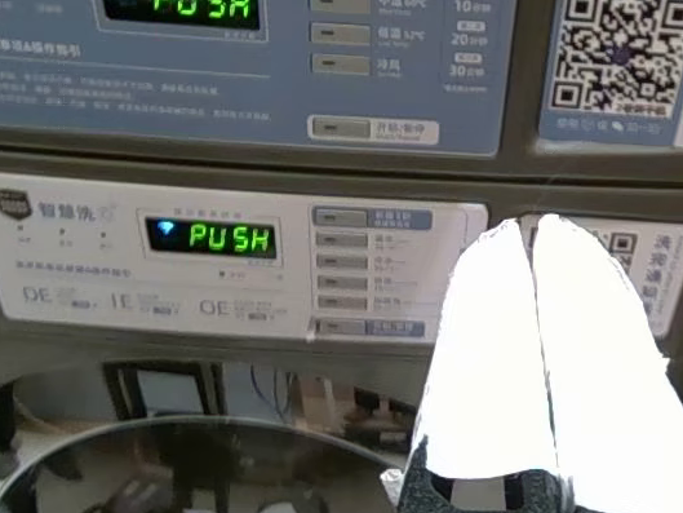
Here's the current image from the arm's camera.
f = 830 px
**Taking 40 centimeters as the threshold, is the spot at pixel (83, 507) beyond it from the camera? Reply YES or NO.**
YES

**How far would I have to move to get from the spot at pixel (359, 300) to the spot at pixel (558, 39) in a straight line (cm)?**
18.9 centimeters

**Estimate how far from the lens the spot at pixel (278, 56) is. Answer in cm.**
40.0 centimeters

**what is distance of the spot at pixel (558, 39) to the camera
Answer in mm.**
384 millimeters

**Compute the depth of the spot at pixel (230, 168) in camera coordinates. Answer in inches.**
17.6 inches

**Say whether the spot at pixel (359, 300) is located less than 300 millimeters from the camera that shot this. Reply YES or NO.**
NO

